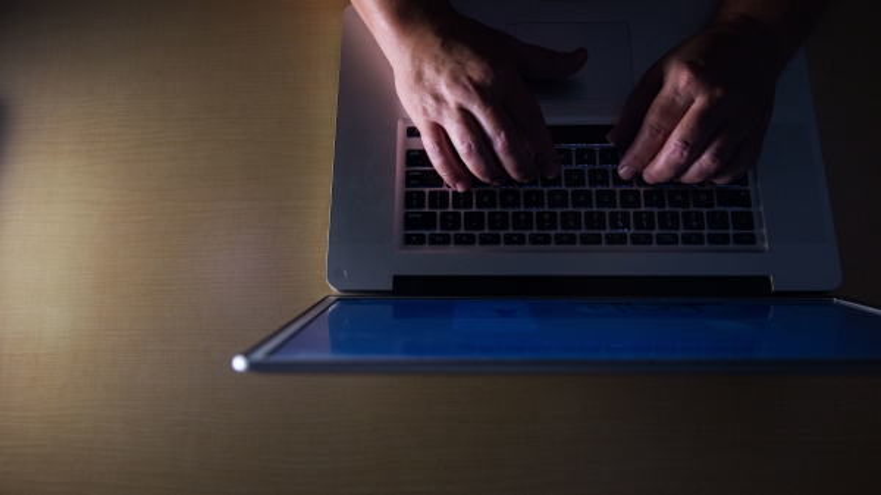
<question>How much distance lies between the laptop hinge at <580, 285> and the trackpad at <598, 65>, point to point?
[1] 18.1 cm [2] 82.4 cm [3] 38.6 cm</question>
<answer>[1] 18.1 cm</answer>
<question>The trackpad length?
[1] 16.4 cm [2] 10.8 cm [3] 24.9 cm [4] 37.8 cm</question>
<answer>[2] 10.8 cm</answer>
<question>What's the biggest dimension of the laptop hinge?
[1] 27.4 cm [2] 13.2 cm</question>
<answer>[1] 27.4 cm</answer>
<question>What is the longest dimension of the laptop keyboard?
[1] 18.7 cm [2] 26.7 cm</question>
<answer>[2] 26.7 cm</answer>
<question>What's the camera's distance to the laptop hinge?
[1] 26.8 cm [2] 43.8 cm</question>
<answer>[2] 43.8 cm</answer>
